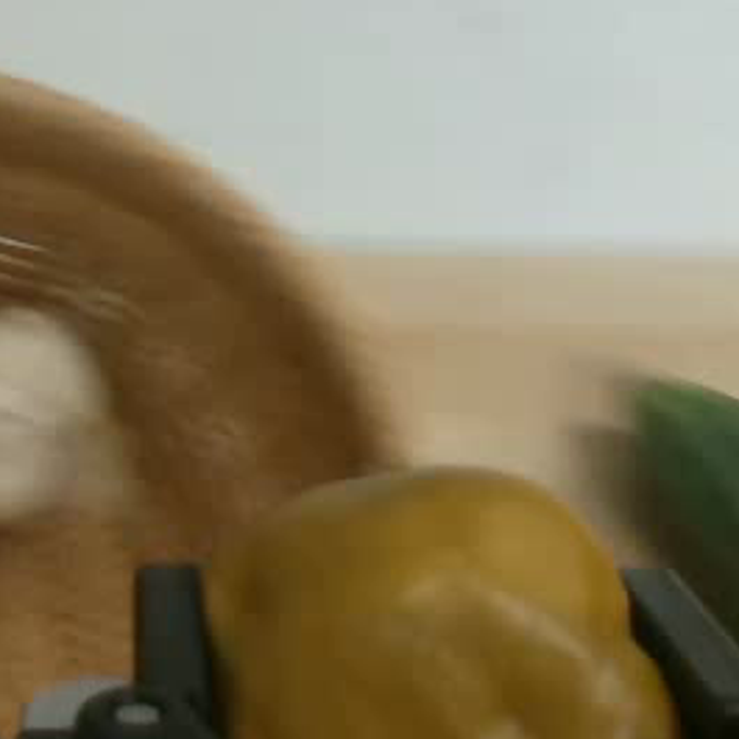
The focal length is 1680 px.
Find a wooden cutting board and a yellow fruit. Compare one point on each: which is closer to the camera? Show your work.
Wooden cutting board: pixel (503, 358), depth ~ 42.3 cm
Yellow fruit: pixel (436, 667), depth ~ 14.9 cm
Comparison: 14.9 < 42.3
Closer: yellow fruit
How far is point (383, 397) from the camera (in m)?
0.352
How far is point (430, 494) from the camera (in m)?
0.166
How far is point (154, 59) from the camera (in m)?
0.454
